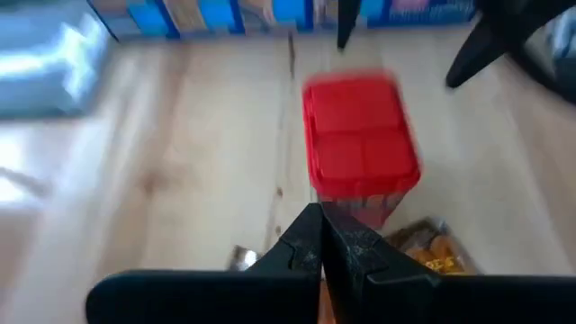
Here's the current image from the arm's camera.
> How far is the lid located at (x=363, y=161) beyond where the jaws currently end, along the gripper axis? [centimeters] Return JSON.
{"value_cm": 1.9}
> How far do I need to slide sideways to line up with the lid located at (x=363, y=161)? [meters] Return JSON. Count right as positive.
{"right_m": 0.021}
